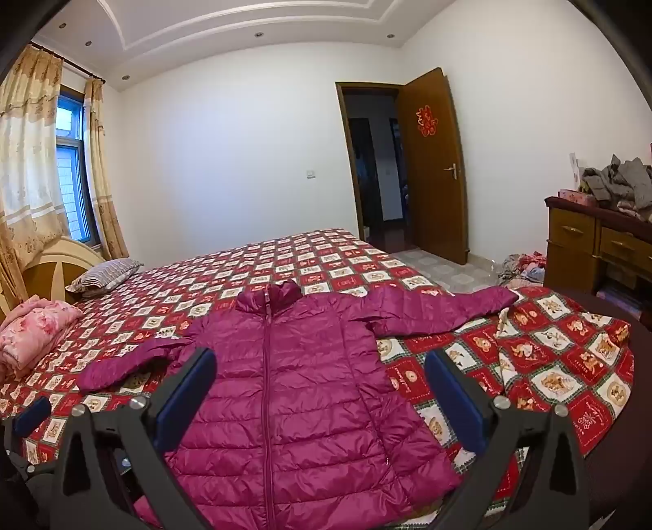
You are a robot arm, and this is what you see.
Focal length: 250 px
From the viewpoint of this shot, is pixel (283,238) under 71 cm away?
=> nope
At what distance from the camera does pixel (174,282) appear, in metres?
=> 1.095
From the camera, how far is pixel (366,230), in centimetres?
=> 321.3
